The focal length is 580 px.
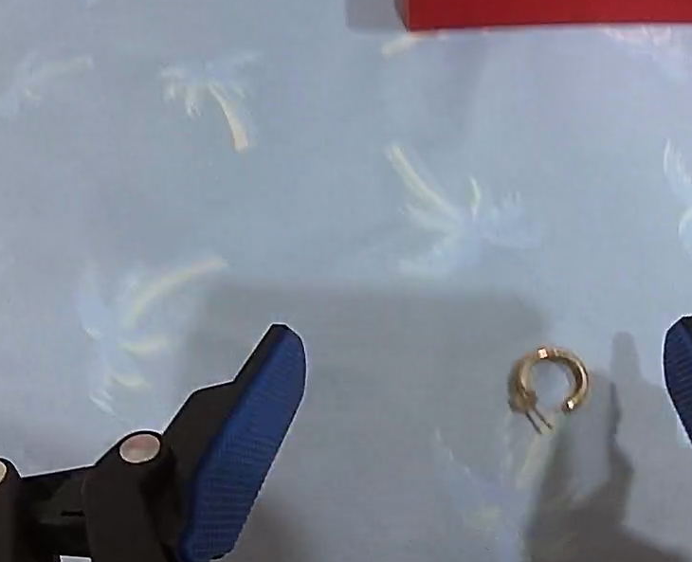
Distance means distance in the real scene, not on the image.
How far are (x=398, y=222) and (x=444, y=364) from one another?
0.143 feet

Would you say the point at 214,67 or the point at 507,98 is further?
the point at 214,67

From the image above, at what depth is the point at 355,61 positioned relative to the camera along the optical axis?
0.198 m

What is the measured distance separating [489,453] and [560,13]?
0.160m

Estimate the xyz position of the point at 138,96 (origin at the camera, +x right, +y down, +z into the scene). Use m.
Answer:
(-0.080, -0.064, 0.201)

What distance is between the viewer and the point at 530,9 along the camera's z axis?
0.189m

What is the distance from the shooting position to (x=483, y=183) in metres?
0.166

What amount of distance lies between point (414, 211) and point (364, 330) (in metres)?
0.039

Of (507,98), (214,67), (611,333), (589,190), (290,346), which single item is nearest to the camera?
(290,346)

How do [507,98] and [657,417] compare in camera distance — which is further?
[507,98]

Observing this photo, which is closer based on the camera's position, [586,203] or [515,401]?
[515,401]

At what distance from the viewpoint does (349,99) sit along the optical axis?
188 mm

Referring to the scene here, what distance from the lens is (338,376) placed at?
0.471ft

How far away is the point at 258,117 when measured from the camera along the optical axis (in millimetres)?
188

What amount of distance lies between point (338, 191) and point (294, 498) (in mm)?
87

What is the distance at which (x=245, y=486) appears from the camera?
9.3 centimetres

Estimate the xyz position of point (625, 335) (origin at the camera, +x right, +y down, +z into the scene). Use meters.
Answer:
(0.070, 0.016, 0.138)

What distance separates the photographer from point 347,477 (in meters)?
0.132

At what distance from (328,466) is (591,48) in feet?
0.558

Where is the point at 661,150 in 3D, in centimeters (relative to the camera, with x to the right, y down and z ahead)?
(10.1, -4.0, 16.4)

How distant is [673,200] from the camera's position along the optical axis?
0.509ft

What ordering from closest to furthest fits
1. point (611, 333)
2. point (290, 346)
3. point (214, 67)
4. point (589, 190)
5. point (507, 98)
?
point (290, 346)
point (611, 333)
point (589, 190)
point (507, 98)
point (214, 67)
